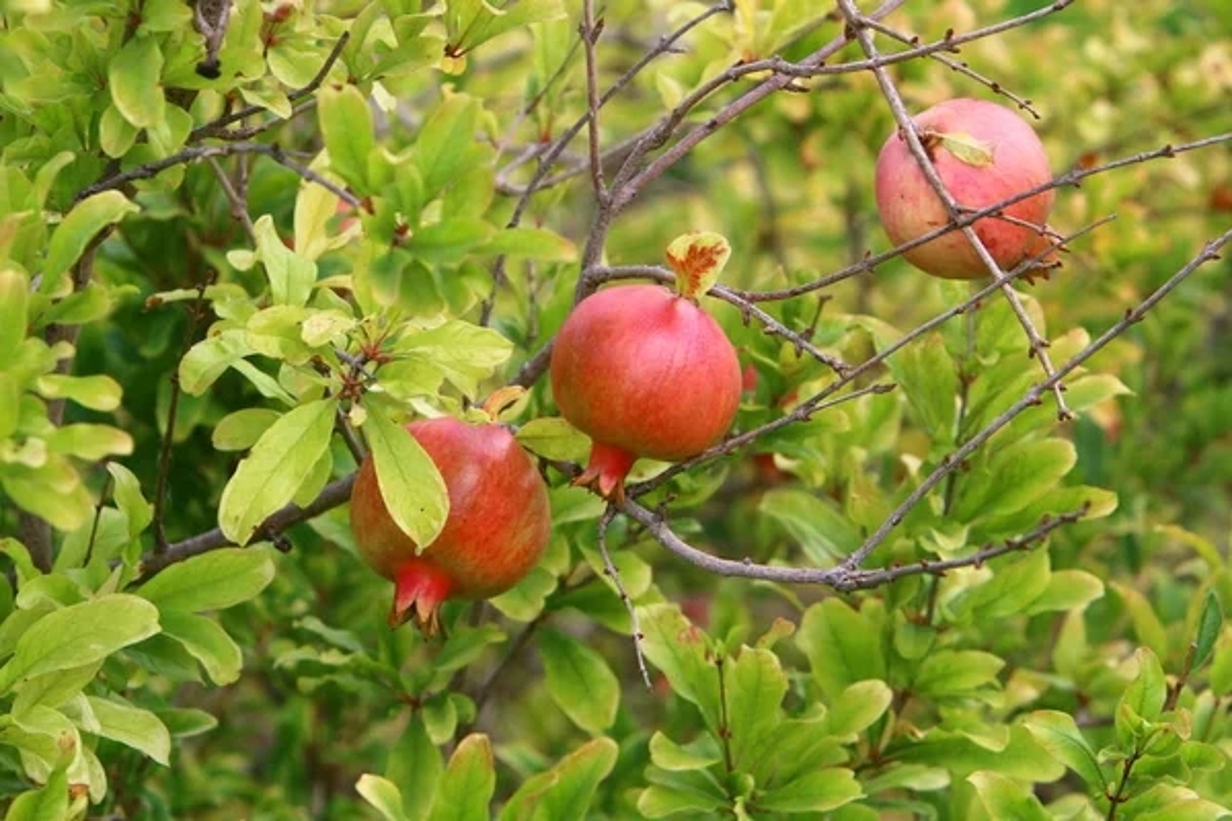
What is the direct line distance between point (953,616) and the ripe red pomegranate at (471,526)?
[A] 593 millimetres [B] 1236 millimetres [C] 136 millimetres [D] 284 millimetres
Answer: D
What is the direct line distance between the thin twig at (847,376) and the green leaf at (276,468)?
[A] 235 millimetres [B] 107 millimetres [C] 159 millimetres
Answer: A
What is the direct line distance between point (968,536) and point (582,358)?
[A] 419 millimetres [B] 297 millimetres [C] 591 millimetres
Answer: B
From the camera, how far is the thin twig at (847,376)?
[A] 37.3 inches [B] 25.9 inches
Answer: A
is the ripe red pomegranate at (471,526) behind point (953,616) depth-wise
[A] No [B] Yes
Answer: A
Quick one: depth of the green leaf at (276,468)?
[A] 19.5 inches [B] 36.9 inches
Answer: B
